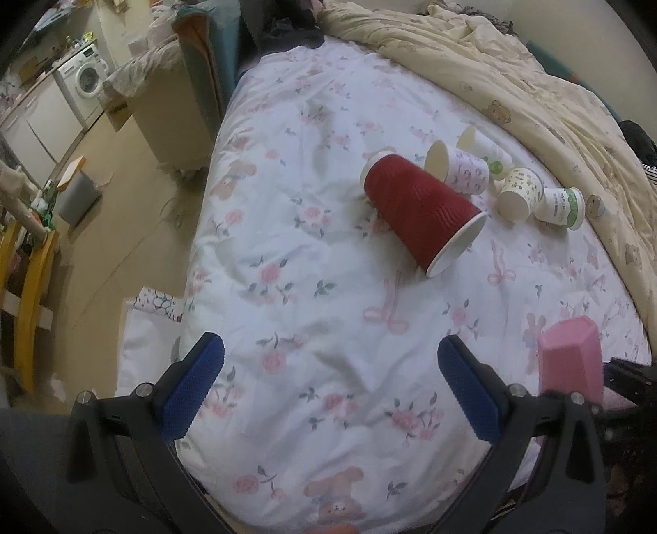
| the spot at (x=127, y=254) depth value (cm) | 76.9 |
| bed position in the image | (x=329, y=288) |
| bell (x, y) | Not in view. |
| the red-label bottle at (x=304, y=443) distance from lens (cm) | Red-label bottle not visible. |
